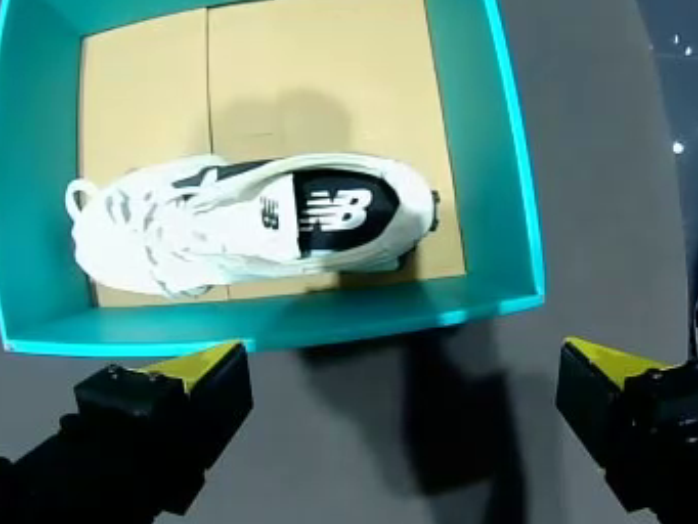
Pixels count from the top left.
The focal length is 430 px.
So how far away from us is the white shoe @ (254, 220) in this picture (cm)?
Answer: 27.1 cm
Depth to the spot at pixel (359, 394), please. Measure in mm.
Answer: 386 mm
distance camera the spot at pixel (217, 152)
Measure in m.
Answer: 0.363 m
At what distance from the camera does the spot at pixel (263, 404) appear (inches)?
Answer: 15.1 in
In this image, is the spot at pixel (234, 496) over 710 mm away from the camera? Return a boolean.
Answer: False
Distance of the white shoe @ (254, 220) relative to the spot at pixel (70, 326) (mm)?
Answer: 177 mm
